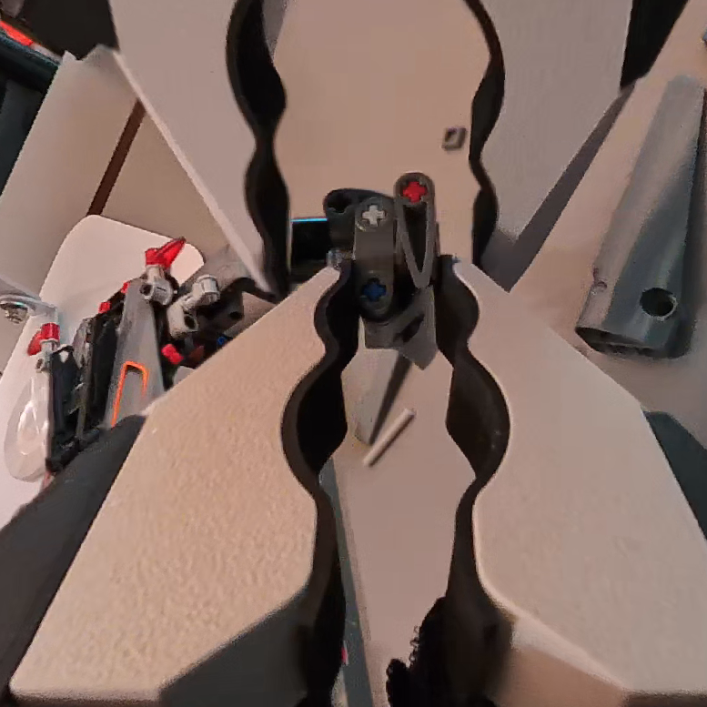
* **pixel <377, 460> vs pixel <258, 559> nearer camera:** pixel <258, 559>
* **direct distance pixel <466, 187>–pixel <258, 559>:** 20.3 centimeters
* **camera range to pixel <66, 705>:** 6.4 centimeters
* **depth order pixel <650, 613> vs pixel <466, 187> - farther:** pixel <466, 187>
* **d(pixel <66, 705>, pixel <650, 613>):** 5.3 centimeters
